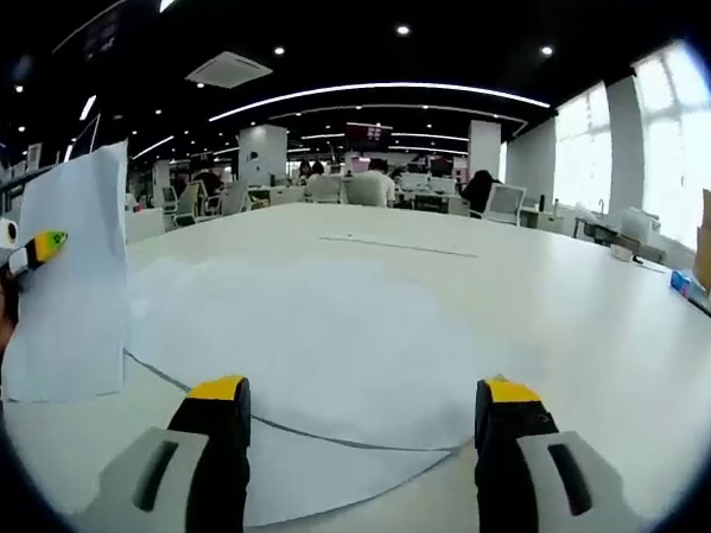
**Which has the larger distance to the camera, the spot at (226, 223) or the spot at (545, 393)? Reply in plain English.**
The spot at (226, 223) is farther.

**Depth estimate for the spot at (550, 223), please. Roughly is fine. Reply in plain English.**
Approximately 2411mm.

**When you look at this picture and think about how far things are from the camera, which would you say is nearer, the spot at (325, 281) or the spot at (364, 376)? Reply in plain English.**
The spot at (364, 376) is in front.

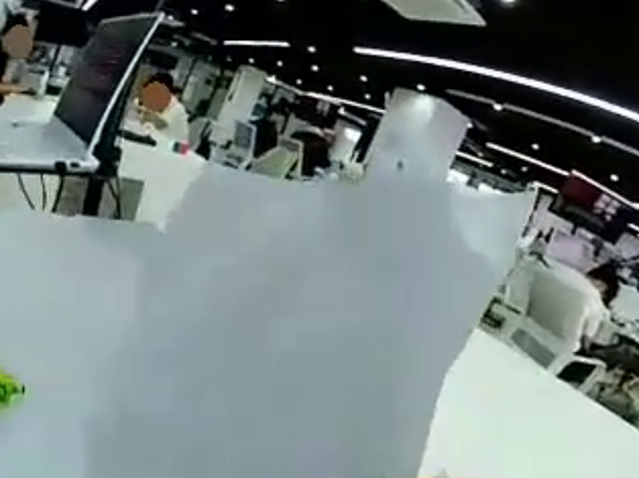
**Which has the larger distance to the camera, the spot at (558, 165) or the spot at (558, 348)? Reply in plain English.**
The spot at (558, 165) is farther.

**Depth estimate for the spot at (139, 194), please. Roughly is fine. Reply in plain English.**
Approximately 1879mm.

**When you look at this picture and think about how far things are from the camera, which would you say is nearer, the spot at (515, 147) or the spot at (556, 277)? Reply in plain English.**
The spot at (556, 277) is in front.

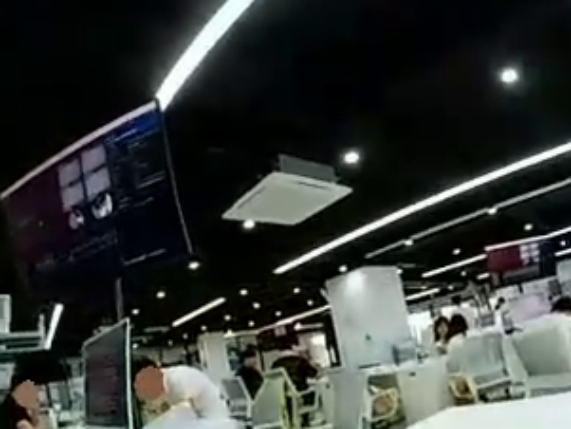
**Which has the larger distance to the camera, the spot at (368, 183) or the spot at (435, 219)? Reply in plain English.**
The spot at (435, 219) is farther.

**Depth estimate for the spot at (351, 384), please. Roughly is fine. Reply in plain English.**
Approximately 2137mm.

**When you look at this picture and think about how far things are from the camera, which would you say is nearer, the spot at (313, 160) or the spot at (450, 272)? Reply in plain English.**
The spot at (313, 160) is in front.

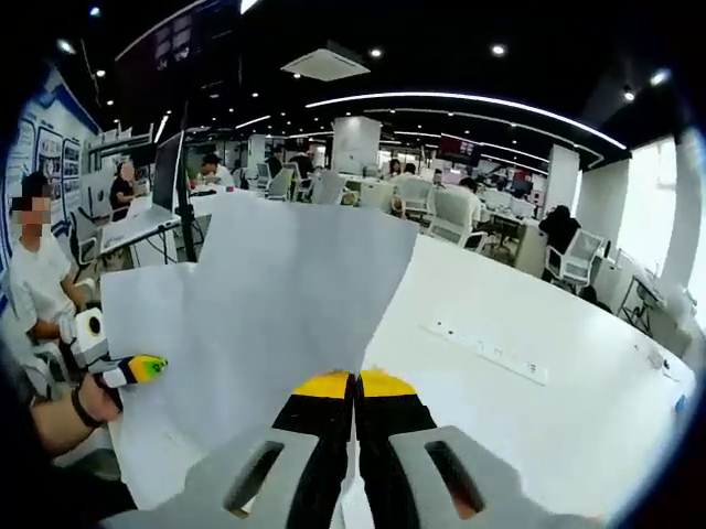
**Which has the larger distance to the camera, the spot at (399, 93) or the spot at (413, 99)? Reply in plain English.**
The spot at (413, 99) is farther.

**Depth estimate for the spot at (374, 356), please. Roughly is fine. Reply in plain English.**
Approximately 357mm.

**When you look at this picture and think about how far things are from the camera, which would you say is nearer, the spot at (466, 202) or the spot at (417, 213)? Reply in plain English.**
The spot at (466, 202) is in front.

